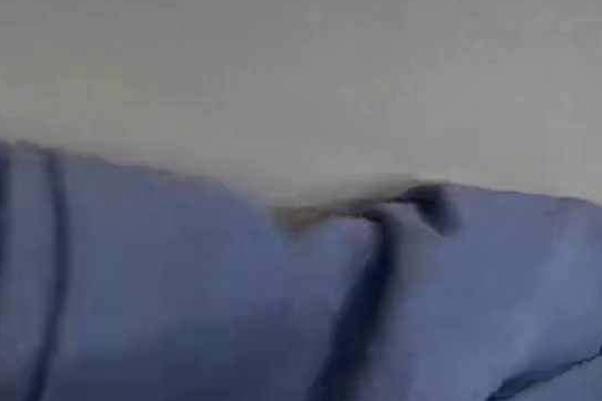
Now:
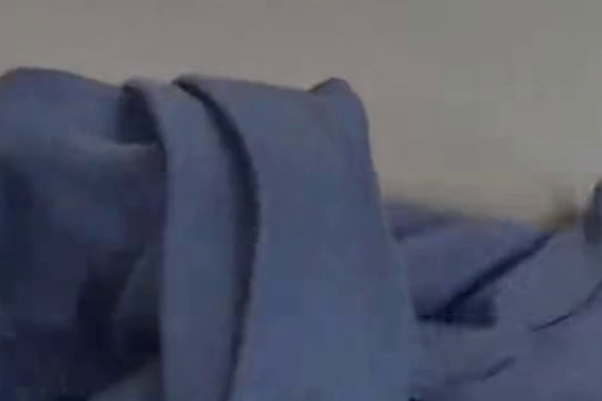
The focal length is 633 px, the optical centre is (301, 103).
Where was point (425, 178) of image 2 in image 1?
[527, 185]
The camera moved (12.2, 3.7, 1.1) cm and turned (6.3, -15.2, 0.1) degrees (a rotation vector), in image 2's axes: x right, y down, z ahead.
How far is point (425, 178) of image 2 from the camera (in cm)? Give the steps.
Same point in image 1: (527, 185)
Lens distortion: too large to triangulate
Depth by eye ≈ 21.5 cm
